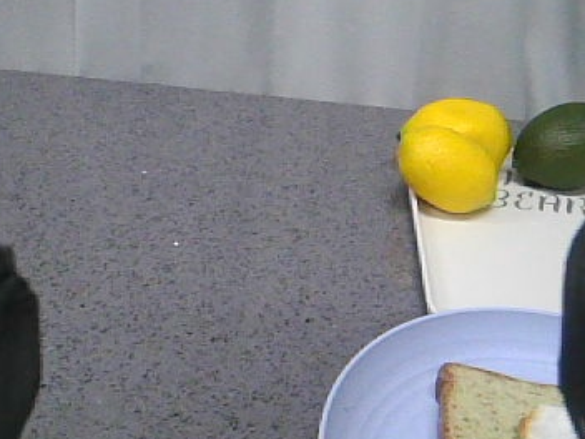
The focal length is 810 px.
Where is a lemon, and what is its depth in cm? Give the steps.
Position in the image: (446, 167)
Endpoints: (397, 162), (496, 176)
Size in pixels = sqrt((496 - 397)^2 + (176 - 162)^2) = 100 px
True size: about 7.1 cm
Distance = focal length * true size / size in pixels = 810 * 7.1 / 100 = 57.5 cm
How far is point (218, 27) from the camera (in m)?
0.760
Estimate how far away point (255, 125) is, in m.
0.720
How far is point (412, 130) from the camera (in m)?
0.608
